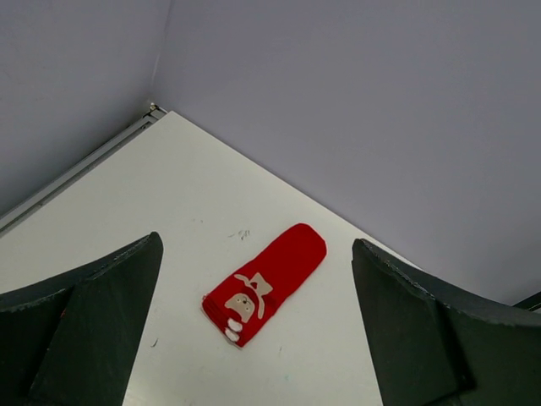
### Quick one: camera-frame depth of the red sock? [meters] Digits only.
0.475

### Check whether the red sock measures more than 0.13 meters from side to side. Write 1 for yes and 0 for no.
0

